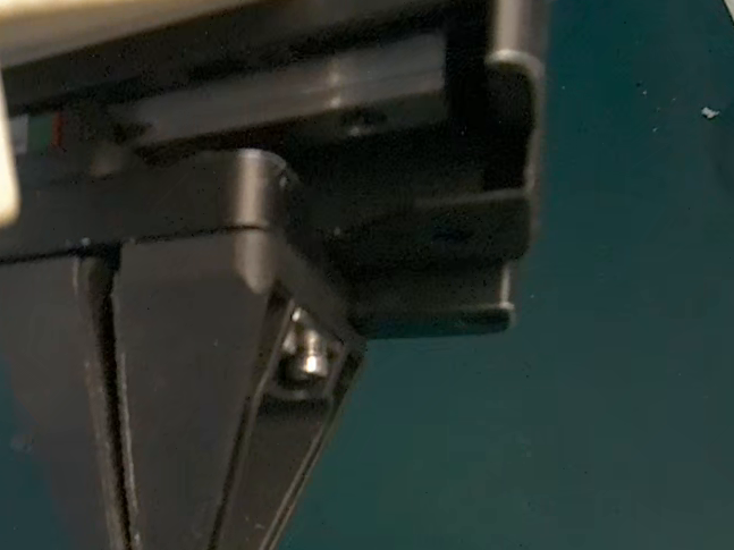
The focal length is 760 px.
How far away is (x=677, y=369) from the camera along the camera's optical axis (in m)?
0.421

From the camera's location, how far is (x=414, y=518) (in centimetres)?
37.6

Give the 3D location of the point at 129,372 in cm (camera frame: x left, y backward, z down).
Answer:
(3.3, -10.5, 1.2)

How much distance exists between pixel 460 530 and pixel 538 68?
0.967ft

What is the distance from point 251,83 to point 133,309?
3.1cm

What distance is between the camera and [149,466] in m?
0.105

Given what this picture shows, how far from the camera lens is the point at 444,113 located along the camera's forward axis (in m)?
0.110

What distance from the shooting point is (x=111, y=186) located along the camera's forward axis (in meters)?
0.107

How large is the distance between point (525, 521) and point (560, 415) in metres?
0.057

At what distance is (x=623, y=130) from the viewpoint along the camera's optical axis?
0.537 metres

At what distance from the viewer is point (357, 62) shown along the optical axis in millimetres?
107

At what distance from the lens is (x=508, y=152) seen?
0.378 feet

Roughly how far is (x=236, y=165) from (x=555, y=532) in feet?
1.005

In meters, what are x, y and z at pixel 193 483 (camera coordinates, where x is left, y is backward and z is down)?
(0.023, -0.104, 0.027)

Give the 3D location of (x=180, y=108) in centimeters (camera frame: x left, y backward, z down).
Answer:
(2.6, -10.9, -2.1)

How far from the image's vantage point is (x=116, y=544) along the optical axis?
10.5cm
